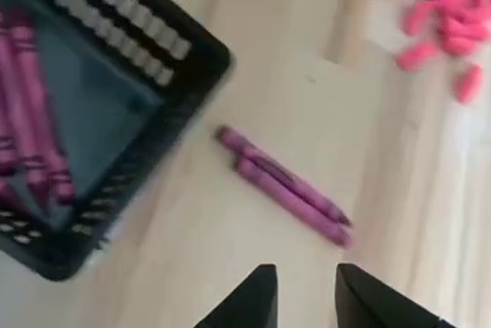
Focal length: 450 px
distance left right from fingers to the black basket at <136, 60> (centimetres)? Count right as positive.
-7
Determine the lateral and vertical displacement of the end effector required to align it with the magenta crayon at <21, 27> in the gripper's frame. I need it in centimetres. Positive means right and down.
[-12, -6]
Still short of the black basket at <136, 60> after the jaws advance 6 cm straight ahead? (Y/N)
Y.
